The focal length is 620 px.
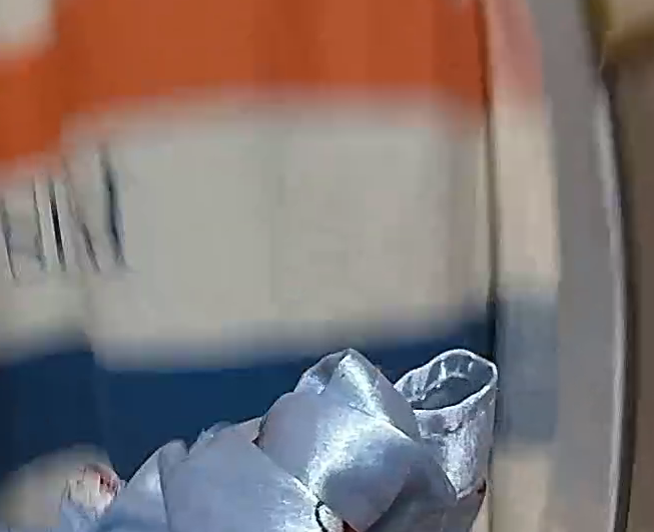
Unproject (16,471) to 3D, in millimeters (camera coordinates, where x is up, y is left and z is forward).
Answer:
(-88, 139, 240)

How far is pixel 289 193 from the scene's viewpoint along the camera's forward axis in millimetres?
197

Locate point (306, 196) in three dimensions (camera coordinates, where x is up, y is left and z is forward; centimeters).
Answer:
(2.2, 0.6, 19.9)

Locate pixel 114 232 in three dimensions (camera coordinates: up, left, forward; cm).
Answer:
(1.2, 6.8, 19.1)

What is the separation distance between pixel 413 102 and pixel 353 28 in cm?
3.4

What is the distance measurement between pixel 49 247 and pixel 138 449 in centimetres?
10.3

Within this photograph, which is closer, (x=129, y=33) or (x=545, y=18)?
(x=129, y=33)

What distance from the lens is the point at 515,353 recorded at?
238 mm

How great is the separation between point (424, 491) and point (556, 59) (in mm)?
342

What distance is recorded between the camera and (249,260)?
19.4cm

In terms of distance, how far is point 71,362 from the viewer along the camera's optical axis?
0.248m

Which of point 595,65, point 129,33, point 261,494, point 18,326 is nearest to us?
point 261,494

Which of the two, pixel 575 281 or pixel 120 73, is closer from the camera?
pixel 120 73

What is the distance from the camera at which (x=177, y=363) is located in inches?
7.61

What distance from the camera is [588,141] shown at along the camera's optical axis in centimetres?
36.3

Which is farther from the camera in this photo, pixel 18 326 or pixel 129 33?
pixel 18 326

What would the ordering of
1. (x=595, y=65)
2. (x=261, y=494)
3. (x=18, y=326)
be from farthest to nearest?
(x=595, y=65), (x=18, y=326), (x=261, y=494)

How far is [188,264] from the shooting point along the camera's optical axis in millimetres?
191

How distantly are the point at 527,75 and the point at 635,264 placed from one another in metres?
0.159

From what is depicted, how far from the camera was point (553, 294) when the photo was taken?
24.4 centimetres

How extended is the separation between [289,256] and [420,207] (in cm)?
5.1

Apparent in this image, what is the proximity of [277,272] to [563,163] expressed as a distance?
26.1 cm

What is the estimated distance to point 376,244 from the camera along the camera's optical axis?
0.681 ft
